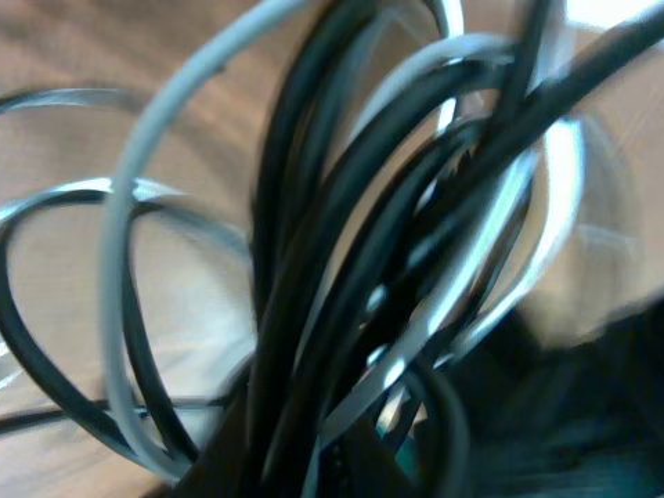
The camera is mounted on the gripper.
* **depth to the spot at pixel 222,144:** 27.0 centimeters.
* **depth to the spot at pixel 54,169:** 19.1 centimeters.
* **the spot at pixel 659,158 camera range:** 71.2 centimeters.
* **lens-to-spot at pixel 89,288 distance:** 24.3 centimeters.
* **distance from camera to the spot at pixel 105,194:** 22.0 centimeters.
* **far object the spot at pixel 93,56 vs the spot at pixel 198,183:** The spot at pixel 198,183.
